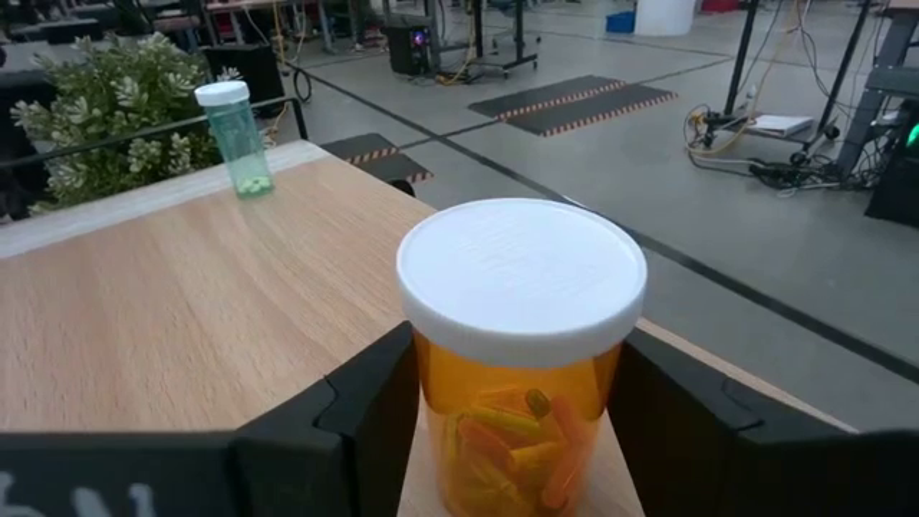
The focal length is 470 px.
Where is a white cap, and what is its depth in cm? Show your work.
Location: (520, 273)
Edge pixels: (399, 282), (645, 282)
Size in pixels = 645 - 399 = 246 px
Physical size ≈ 4.4 cm
Depth = focal length · physical size / size in pixels = 470 · 4.4 / 246 = 8.4 cm
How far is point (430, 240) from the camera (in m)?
0.094
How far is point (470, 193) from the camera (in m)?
2.368
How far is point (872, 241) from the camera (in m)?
1.846
